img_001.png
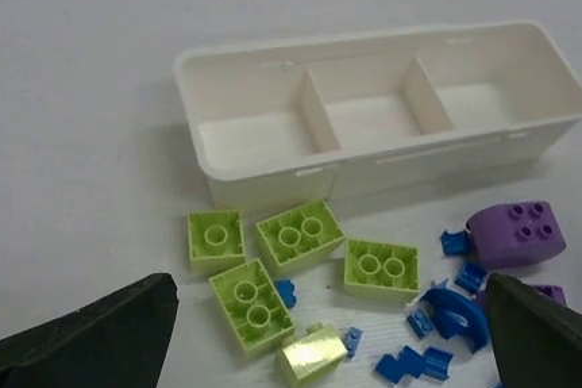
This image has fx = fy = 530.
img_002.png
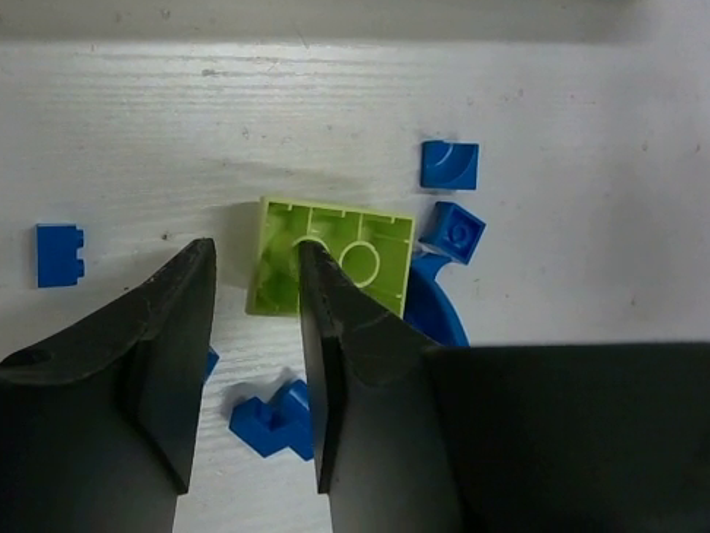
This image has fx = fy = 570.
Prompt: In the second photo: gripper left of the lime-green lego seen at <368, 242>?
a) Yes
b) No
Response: a)

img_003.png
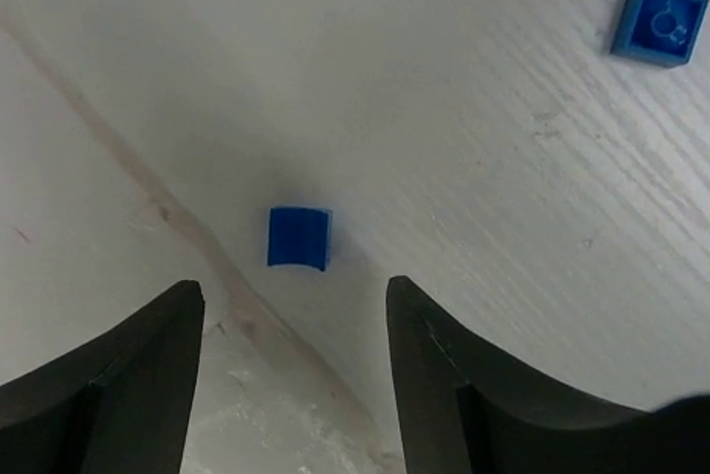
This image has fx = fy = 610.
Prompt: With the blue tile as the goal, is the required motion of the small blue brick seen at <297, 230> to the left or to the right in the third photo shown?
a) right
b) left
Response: a)

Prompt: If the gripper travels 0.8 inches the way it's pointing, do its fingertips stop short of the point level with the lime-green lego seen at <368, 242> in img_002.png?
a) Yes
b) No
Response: b)

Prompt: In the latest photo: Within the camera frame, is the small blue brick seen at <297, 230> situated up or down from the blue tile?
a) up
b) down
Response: b)

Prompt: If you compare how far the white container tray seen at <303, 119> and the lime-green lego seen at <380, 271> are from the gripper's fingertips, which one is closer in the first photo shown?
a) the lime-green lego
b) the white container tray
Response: a)

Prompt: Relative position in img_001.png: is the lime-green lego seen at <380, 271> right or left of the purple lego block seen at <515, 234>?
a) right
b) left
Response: b)

